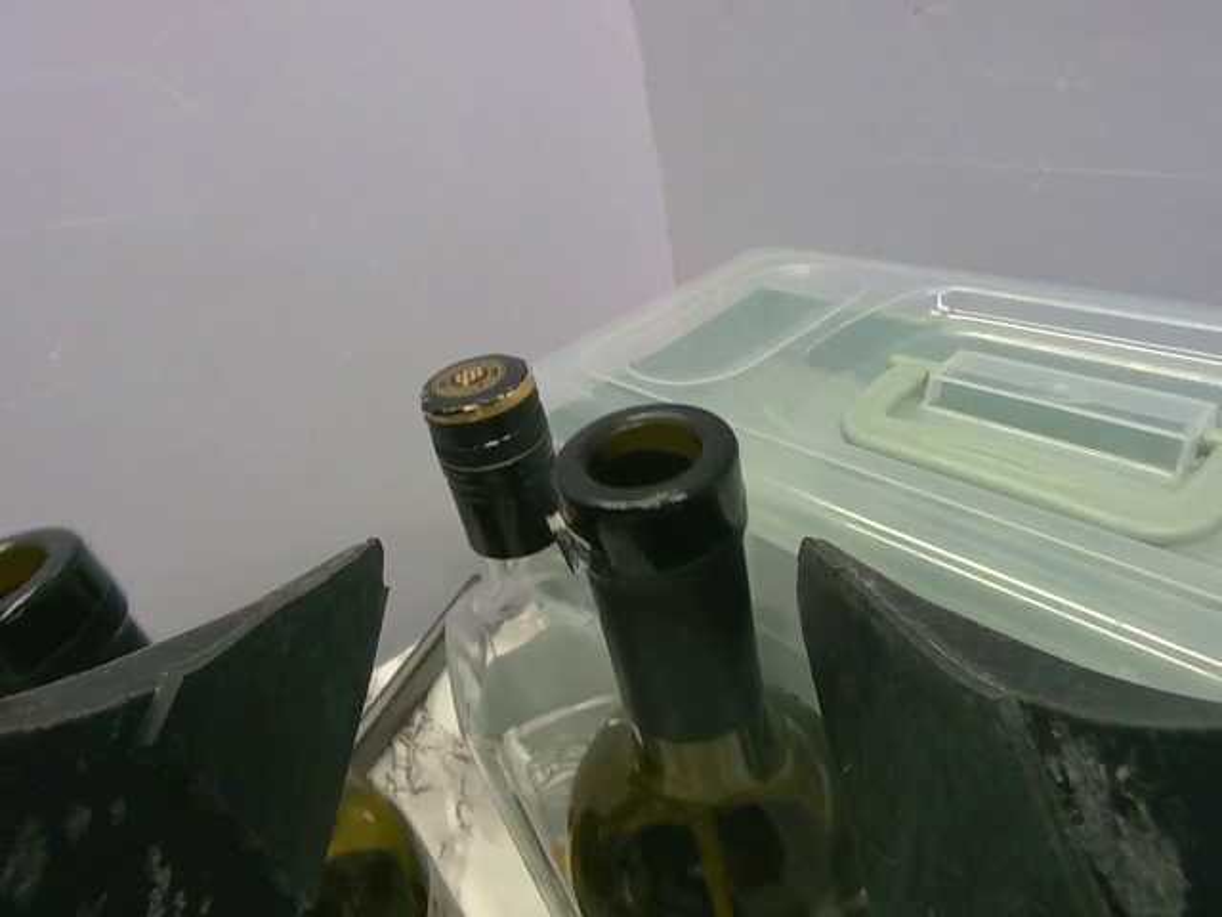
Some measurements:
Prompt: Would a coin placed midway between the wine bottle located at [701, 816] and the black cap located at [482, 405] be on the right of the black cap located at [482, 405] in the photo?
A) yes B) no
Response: A

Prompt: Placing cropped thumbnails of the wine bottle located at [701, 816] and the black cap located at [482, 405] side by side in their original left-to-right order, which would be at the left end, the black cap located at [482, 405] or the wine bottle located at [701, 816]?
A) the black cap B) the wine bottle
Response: A

